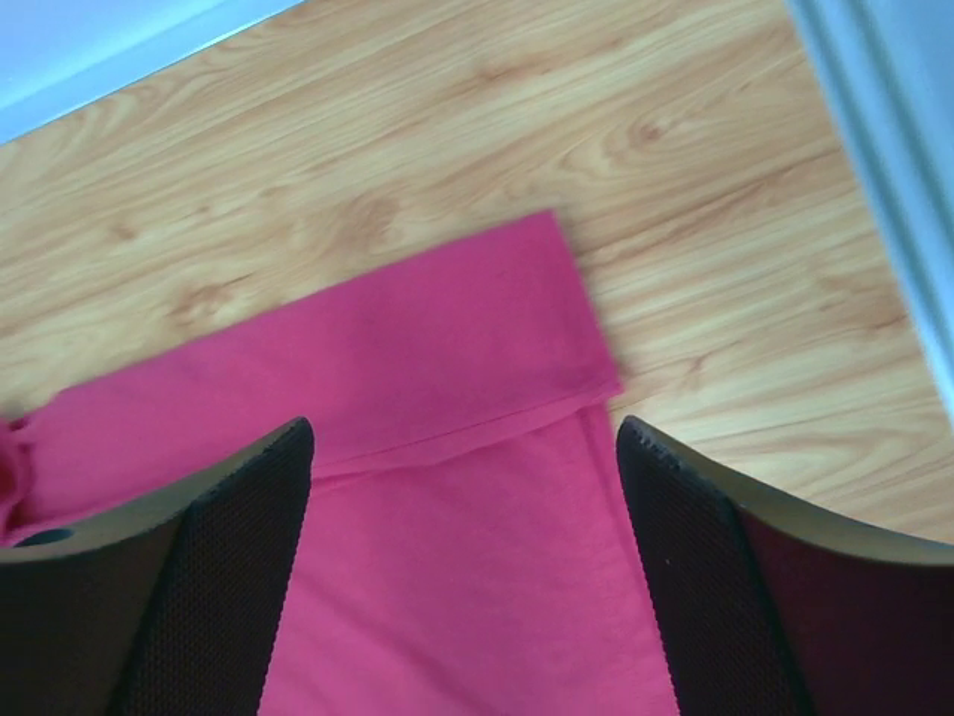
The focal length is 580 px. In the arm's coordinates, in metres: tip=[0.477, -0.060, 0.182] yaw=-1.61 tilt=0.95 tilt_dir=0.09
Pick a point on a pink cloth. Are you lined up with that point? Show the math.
Pink cloth: at (468, 581)
Where the gripper would land if lowered vertically: (520, 417)
Offset right in the image ≈ -0.029 m
Offset up in the image ≈ -0.088 m
Image right, in the arm's axes = (cos(yaw), sin(yaw)) = (cos(-1.61), sin(-1.61)) = (-0.039, -0.999)
Image up, in the arm's axes = (-sin(yaw), cos(yaw)) = (0.999, -0.039)
Move = offset right × image right + offset up × image up = -0.029 × (-0.039, -0.999) + (-0.088) × (0.999, -0.039) = (-0.087, 0.032) m
Goal = tip + move = (0.477, -0.060) + (-0.087, 0.032) = (0.390, -0.028) m
Distance to move = √((-0.087)² + 0.032²) = 0.093 m
Lined up (within 0.02 m)? 0.093 ≥ 0.02, so no
